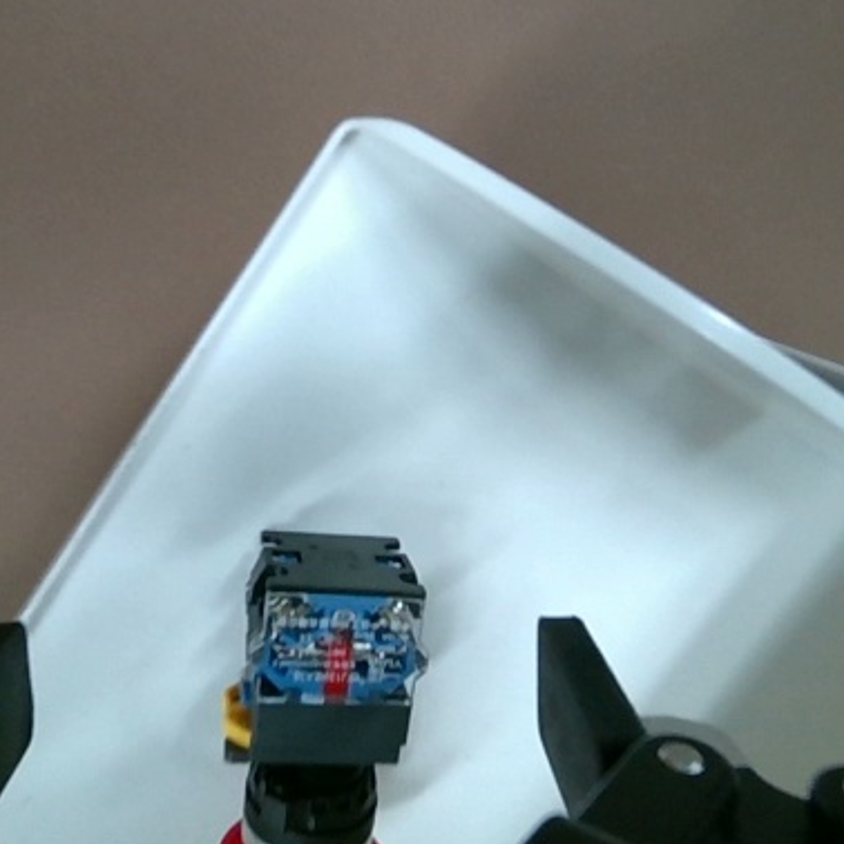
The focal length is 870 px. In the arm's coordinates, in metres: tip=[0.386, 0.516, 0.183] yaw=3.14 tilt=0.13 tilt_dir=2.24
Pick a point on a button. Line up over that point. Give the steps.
Button: at (289, 731)
Spot straight below the gripper: (282, 609)
Error right in the picture: about 0.000 m
Error up in the picture: about -0.021 m
Picture right, in the arm's axes = (cos(yaw), sin(yaw)) = (cos(3.14), sin(3.14)) = (-1.000, 0.002)
Picture up, in the arm's axes = (-sin(yaw), cos(yaw)) = (-0.002, -1.000)
Move = error right * picture right + error up * picture up = 0.000 * (-1.000, 0.002) + (-0.021) * (-0.002, -1.000) = (0.000, 0.021) m
New position = tip + move = (0.386, 0.516) + (0.000, 0.021) = (0.386, 0.537) m
Distance to move = sqrt(0.000^2 + 0.021^2) = 0.021 m
Lined up before moving (within 0.02 m)? 0.021 >= 0.02, so no
